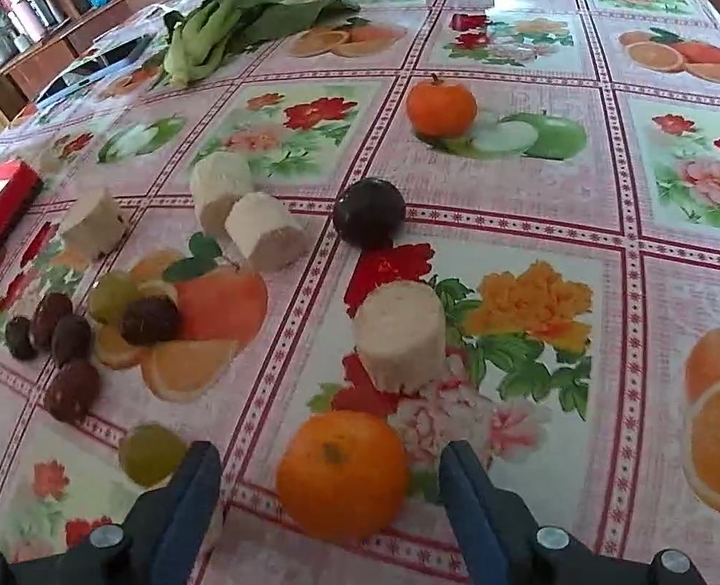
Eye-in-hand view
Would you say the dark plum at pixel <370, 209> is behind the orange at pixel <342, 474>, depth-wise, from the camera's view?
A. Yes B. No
A

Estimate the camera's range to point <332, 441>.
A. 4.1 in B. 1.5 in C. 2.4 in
A

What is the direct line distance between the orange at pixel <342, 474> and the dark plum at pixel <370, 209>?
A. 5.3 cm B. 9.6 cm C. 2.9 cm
B

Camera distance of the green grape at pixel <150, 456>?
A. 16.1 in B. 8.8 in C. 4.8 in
C

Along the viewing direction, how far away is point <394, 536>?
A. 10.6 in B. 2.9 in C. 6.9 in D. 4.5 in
D

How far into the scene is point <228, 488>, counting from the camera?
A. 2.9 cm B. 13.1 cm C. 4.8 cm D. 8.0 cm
B

